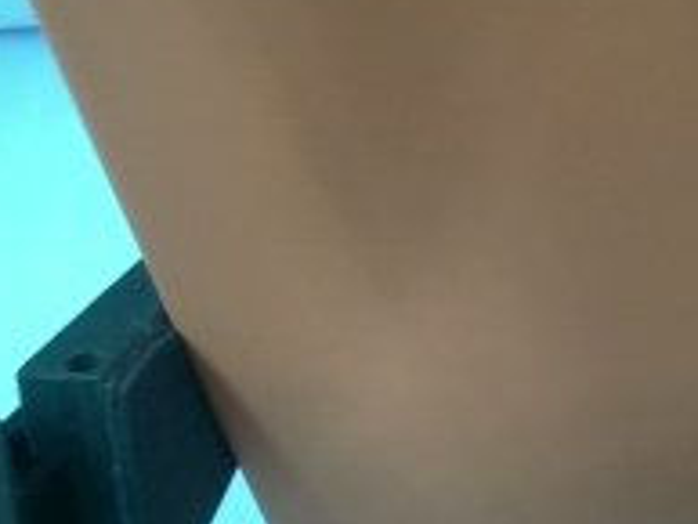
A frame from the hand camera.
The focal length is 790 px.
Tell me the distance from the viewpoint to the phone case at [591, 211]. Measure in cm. 5.2 cm.
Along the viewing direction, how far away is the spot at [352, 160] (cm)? 5.1 cm.
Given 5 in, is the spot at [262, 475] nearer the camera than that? Yes.
